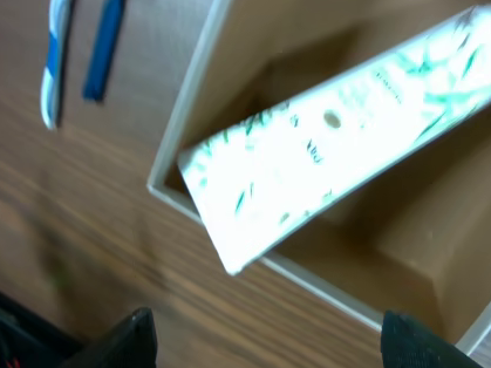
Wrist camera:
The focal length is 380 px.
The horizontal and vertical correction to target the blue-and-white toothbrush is 20.0 cm left and 2.5 cm up.
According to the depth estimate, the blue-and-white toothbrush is 32.9 cm from the camera.
